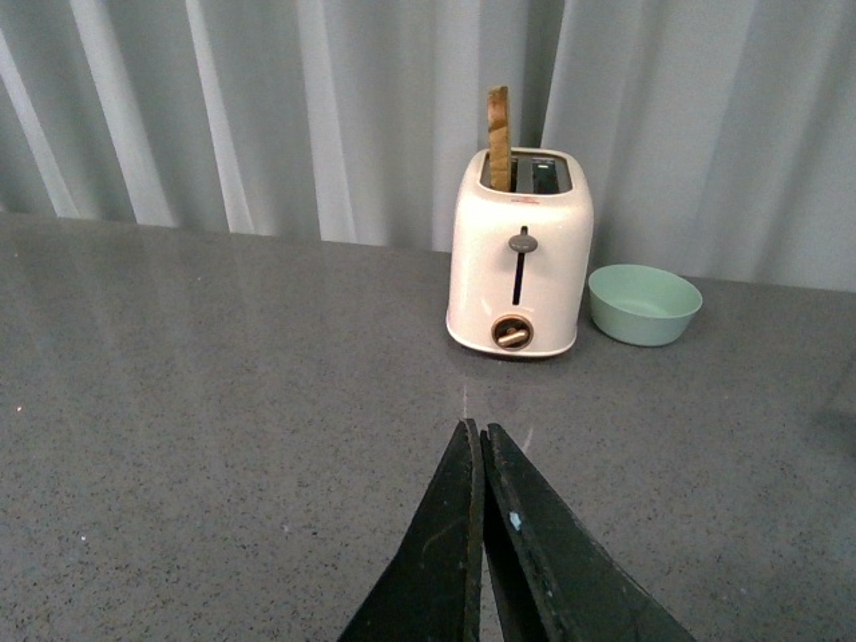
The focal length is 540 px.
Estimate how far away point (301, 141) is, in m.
0.725
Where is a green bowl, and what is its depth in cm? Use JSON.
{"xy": [639, 300], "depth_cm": 64.3}
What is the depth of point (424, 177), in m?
0.725
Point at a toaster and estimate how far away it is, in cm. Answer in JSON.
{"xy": [522, 241], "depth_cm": 44.1}
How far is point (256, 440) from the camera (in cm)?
44.3
